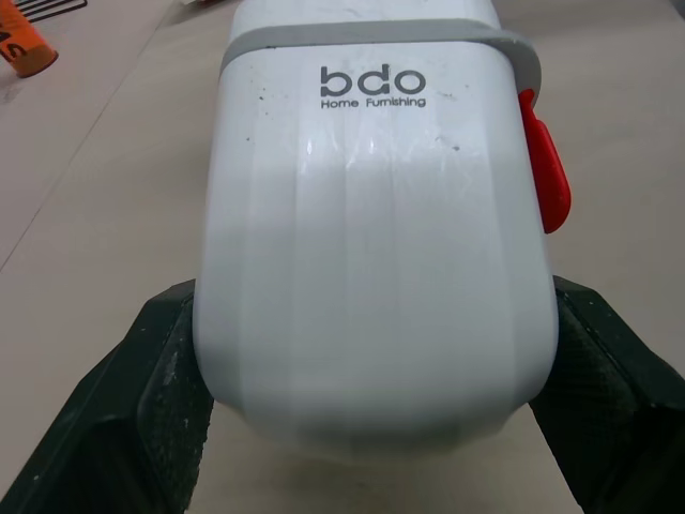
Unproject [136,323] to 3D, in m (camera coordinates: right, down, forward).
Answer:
(-0.035, 0.011, 0.069)

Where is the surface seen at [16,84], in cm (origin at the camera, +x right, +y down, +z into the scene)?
(-35.4, -18.4, 44.6)

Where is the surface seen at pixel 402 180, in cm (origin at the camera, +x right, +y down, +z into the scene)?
(0.9, -1.2, 6.7)

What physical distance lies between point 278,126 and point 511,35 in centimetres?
5.0

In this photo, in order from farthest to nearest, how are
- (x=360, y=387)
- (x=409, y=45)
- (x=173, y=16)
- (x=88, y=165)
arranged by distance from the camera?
1. (x=173, y=16)
2. (x=88, y=165)
3. (x=409, y=45)
4. (x=360, y=387)

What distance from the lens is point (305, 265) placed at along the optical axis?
2.51 inches

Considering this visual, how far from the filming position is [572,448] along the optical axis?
0.229ft

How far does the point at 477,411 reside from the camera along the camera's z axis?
0.199 ft

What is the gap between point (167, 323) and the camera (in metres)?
0.070

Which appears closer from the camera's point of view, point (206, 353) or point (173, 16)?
point (206, 353)

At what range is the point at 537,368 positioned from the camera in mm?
62

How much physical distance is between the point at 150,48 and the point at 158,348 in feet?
1.384

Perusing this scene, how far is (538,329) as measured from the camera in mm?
63

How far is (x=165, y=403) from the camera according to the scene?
62 millimetres

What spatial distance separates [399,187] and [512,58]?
0.141ft

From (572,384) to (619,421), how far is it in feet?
0.034

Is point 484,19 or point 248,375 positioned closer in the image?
point 248,375

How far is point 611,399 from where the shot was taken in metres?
0.060

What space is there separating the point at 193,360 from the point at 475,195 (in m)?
0.055

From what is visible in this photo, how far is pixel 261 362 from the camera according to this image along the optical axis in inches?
2.41

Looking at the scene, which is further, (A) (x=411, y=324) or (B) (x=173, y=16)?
(B) (x=173, y=16)

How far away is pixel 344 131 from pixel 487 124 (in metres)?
0.025

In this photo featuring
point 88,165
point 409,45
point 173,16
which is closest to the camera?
point 409,45
